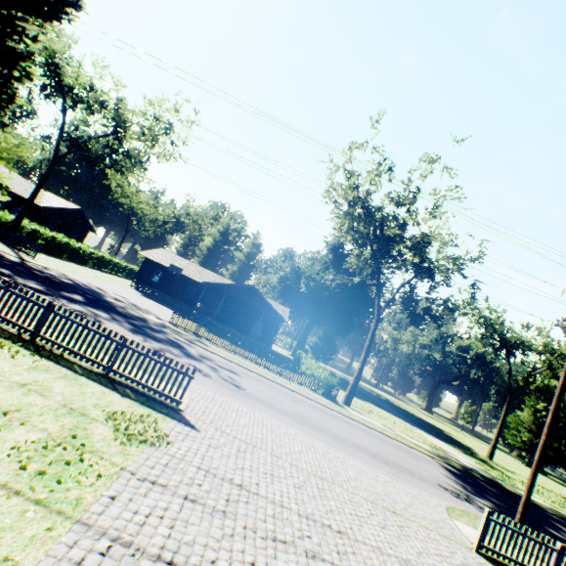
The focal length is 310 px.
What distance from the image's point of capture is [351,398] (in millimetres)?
27218

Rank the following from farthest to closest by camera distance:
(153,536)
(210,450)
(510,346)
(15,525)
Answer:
(510,346)
(210,450)
(153,536)
(15,525)

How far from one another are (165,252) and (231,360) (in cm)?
2950

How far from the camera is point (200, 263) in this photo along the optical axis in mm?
76177

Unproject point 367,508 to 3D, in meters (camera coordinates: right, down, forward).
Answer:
(2.42, 6.51, 9.04)

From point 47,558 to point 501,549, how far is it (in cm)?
1345

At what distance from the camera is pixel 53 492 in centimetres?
467

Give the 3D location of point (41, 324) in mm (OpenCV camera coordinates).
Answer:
(-7441, 1270, 9696)

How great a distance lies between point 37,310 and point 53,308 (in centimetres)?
53

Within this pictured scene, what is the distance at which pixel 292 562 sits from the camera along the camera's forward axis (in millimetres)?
5538

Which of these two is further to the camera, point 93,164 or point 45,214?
point 45,214

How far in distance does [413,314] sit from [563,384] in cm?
1724

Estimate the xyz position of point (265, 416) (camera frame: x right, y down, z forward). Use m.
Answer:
(-0.74, 5.56, 13.01)

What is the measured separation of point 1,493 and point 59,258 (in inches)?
1488

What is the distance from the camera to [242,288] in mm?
37354

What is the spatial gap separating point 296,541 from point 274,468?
8.79ft

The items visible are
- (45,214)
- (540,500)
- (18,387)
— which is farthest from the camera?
(45,214)

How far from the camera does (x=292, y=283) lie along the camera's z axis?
179 feet

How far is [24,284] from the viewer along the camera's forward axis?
16.1 m

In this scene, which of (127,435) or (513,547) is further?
(513,547)

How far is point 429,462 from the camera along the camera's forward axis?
19688mm

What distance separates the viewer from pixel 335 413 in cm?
2151

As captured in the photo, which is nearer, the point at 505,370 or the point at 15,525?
the point at 15,525
